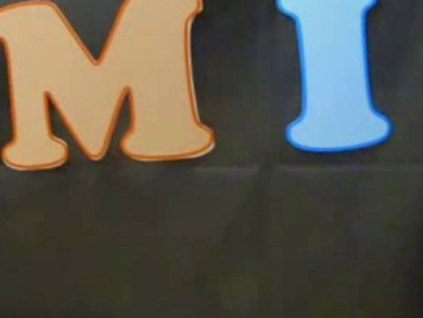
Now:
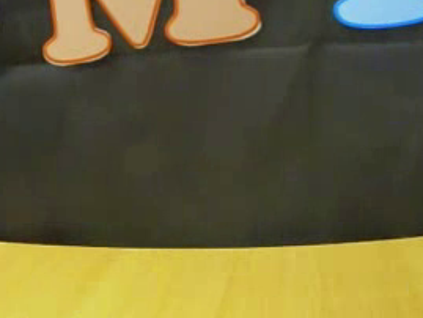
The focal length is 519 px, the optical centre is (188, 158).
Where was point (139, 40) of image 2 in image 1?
[95, 151]
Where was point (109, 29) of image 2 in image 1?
[66, 138]
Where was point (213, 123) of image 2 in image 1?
[161, 235]
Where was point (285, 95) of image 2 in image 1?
[233, 212]
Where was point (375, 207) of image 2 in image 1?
out of view
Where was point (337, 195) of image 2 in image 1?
[279, 307]
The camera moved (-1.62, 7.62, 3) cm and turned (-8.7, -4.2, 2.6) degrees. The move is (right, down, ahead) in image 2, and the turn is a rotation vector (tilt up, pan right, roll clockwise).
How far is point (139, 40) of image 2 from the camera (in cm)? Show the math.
Match in image 1: (95, 151)
Lens distortion: too large to triangulate
Depth ≈ 80.1 cm
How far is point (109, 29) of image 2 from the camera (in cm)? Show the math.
Match in image 1: (66, 138)
Lens distortion: too large to triangulate
Depth ≈ 80.7 cm
